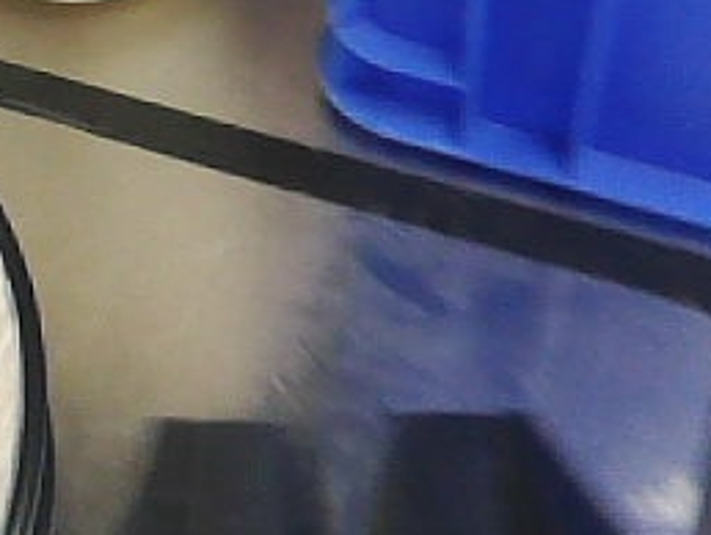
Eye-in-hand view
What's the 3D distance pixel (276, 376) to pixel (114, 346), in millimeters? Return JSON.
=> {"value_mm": 42}
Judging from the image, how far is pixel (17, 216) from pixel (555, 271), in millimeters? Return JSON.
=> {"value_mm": 142}
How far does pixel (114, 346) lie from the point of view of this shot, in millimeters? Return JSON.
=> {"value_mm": 342}
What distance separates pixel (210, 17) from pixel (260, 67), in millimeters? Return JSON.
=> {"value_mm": 25}
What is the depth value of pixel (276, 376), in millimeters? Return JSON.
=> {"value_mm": 338}
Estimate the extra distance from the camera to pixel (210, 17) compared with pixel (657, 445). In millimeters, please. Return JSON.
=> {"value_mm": 77}
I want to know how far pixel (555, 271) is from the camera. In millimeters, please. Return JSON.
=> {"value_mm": 353}
